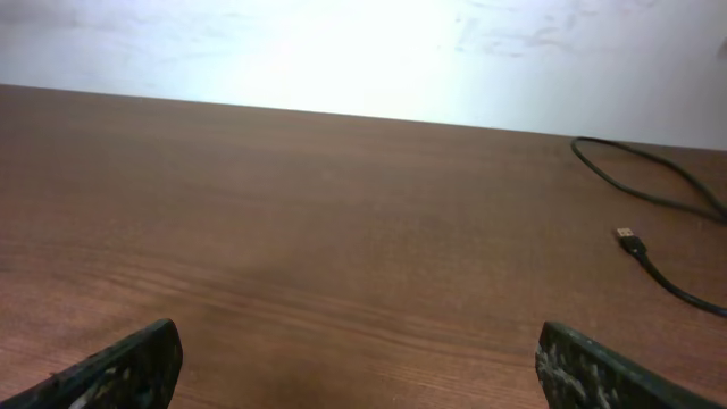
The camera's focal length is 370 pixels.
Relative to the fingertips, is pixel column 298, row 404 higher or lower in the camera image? Lower
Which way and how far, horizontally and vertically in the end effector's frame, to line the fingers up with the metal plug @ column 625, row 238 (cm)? Right: 26.3 cm, down: 11.1 cm
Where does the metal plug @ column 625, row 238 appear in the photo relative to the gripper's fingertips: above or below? Above
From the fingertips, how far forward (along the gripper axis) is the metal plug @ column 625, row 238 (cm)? 24.8 cm
